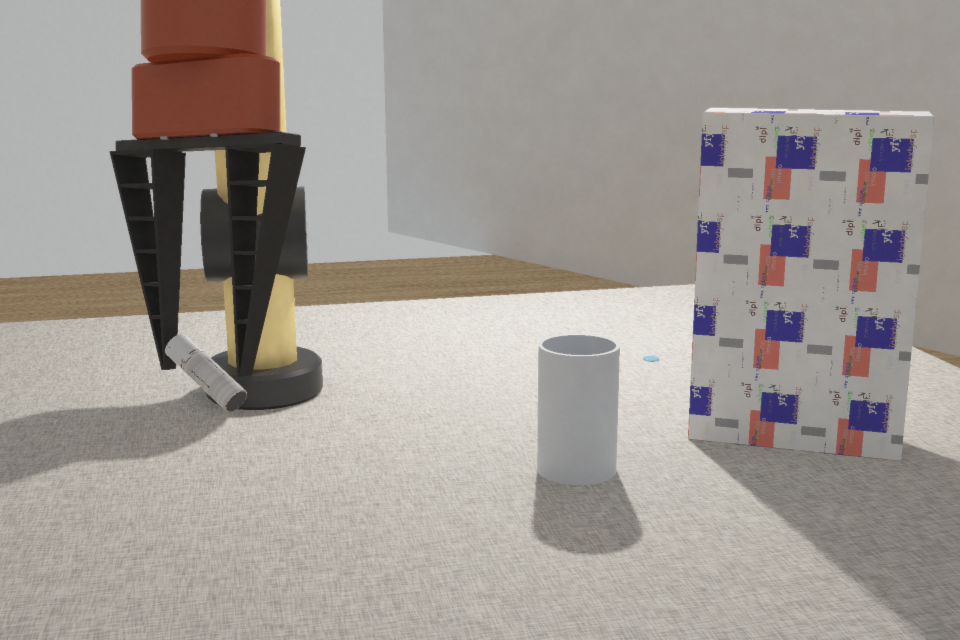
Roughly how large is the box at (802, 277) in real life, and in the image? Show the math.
Actual span: about 29.4 cm
Edge pixels: (786, 448), (819, 110)
Apparent span = sqrt((819 - 786)^2 + (448 - 110)^2) = 340 px
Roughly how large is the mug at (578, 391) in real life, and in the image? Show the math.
Actual span: about 12.7 cm
Edge pixels: (577, 484), (579, 334)
Apparent span = sqrt((579 - 577)^2 + (484 - 334)^2) = 150 px
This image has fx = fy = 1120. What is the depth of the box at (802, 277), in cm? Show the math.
Depth = focal length * actual span / apparent span = 1120 * 29.4 / 340 = 96.8 cm
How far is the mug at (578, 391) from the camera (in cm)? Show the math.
Depth = focal length * actual span / apparent span = 1120 * 12.7 / 150 = 94.8 cm
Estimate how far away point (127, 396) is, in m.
1.15
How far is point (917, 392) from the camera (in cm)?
114.8
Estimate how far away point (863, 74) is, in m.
3.98
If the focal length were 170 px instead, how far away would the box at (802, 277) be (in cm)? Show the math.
Depth = focal length * actual span / apparent span = 170 * 29.4 / 340 = 14.7 cm
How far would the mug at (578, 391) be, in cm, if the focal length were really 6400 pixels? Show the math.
Depth = focal length * actual span / apparent span = 6400 * 12.7 / 150 = 541.9 cm
